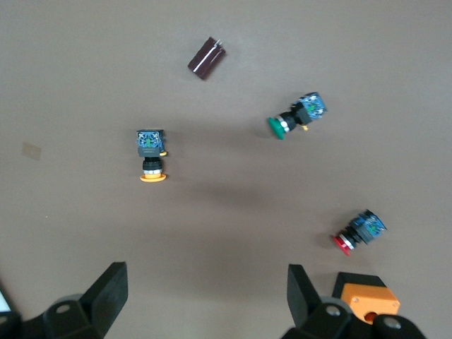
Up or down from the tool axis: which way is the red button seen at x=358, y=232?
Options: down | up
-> down
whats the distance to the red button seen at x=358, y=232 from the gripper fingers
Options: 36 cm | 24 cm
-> 36 cm
